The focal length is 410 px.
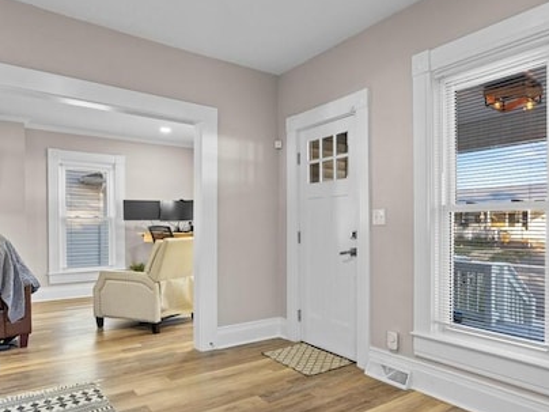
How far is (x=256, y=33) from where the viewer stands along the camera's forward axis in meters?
3.35

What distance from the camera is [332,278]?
11.4 feet

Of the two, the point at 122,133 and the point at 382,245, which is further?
the point at 122,133

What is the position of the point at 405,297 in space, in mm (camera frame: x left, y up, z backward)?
(-905, -626, -2722)

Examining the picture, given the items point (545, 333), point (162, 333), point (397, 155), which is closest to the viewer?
point (545, 333)

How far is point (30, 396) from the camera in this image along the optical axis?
279cm

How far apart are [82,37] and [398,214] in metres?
2.64

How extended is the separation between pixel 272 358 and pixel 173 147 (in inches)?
199

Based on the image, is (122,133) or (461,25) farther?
(122,133)

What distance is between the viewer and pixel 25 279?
12.9 ft

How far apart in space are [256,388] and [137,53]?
270 cm

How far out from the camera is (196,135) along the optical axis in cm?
383

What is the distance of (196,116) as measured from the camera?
3.72 meters

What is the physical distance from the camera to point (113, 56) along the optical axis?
342cm

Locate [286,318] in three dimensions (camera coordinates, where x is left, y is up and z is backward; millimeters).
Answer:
(-126, -1099, -3982)

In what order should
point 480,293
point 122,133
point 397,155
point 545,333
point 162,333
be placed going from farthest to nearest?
point 122,133
point 162,333
point 397,155
point 480,293
point 545,333

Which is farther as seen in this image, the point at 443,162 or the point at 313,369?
the point at 313,369

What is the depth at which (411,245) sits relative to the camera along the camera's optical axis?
2695 mm

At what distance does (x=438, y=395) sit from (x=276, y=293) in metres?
1.95

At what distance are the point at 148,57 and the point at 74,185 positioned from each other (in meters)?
3.86

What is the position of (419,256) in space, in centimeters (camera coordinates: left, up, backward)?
(-96, -33, -261)

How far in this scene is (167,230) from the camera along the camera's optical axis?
7037 millimetres

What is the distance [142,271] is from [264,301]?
5.91 ft
